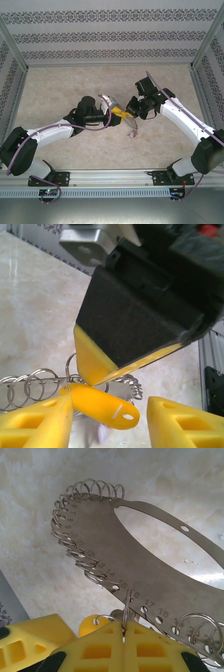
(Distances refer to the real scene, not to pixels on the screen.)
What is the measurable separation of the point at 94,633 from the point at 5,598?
0.719 meters

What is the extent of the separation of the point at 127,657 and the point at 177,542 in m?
0.196

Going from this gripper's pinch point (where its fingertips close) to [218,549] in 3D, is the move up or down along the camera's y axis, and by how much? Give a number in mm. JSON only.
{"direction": "up", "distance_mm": 48}

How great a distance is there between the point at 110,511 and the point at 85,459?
83 millimetres

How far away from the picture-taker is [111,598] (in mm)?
356

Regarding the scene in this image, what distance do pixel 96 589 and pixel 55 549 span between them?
122 mm

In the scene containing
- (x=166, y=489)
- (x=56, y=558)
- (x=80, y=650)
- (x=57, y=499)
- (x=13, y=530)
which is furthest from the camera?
(x=13, y=530)

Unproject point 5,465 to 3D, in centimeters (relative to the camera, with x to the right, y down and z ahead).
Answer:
(-21.1, -18.8, 37.7)

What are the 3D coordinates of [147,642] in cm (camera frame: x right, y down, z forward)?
(1.4, 3.2, 7.0)

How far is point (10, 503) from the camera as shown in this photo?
16.75 inches

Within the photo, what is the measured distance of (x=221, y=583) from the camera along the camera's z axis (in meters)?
0.218

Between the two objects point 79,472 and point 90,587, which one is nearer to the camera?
point 79,472

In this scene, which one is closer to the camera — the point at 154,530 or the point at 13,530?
the point at 154,530

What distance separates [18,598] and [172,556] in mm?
592

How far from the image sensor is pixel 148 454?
0.686 ft

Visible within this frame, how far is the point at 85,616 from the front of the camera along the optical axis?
439 millimetres

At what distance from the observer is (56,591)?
18.57 inches

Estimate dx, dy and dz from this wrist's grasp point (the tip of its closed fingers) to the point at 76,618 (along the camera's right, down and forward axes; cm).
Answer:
(-9.7, 11.3, 37.9)

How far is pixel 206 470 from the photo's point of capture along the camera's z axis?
0.182 meters

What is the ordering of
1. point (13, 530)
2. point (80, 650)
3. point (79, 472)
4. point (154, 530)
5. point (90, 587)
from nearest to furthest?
point (80, 650), point (154, 530), point (79, 472), point (90, 587), point (13, 530)

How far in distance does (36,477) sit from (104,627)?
34.0 cm

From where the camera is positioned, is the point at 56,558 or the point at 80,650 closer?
the point at 80,650

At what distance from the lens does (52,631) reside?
0.357ft

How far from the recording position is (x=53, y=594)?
0.490 meters

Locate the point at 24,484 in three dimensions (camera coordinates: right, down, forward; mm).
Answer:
(-171, -146, 368)

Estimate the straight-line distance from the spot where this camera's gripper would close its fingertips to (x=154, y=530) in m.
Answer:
0.176

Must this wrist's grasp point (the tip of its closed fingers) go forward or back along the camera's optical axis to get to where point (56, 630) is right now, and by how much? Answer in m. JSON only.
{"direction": "forward", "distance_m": 0.018}
